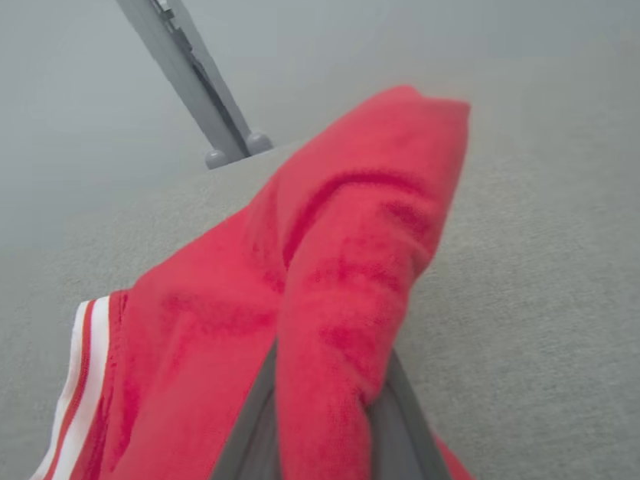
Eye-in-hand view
* **the surface at (48, 399) distance to camera (meters):** 0.216
* **camera range to the surface at (419, 295) (meters):** 0.188
* **the surface at (108, 104) z-depth (meters):** 0.566
* **depth of the surface at (457, 295) (meters):** 0.183
